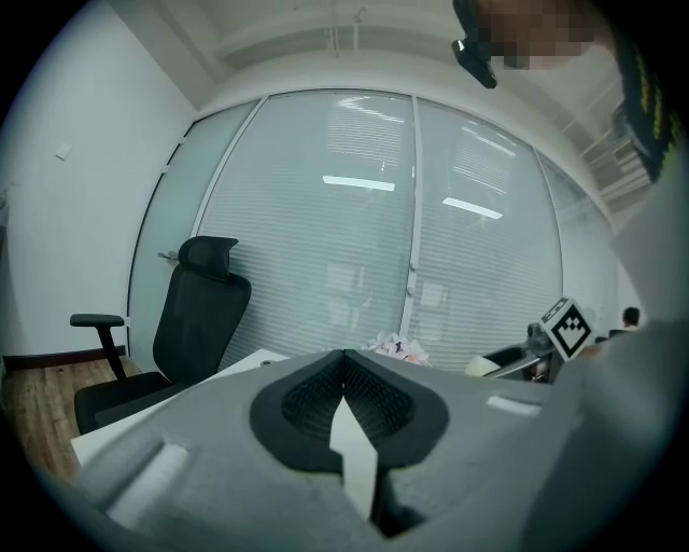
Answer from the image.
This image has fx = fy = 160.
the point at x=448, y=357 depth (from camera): 55.9 centimetres
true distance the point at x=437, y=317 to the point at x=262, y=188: 99.5 centimetres
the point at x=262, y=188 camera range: 70.9 centimetres
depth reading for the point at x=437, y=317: 58.3 centimetres
